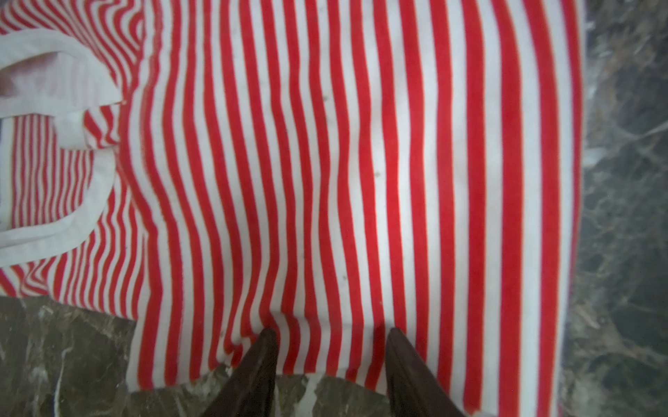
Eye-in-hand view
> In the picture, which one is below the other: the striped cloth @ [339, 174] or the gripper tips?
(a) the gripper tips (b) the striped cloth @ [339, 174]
(a)
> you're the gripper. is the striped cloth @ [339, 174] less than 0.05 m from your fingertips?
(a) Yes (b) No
(b)
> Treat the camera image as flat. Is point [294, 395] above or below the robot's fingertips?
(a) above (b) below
(b)
